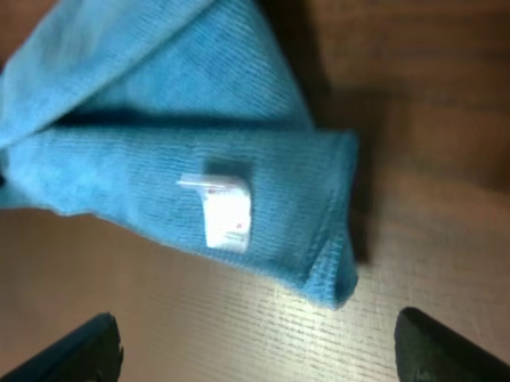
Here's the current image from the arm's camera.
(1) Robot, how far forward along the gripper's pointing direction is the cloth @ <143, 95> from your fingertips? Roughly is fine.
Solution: ~8cm
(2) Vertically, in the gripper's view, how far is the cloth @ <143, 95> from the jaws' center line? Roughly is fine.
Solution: 5cm up
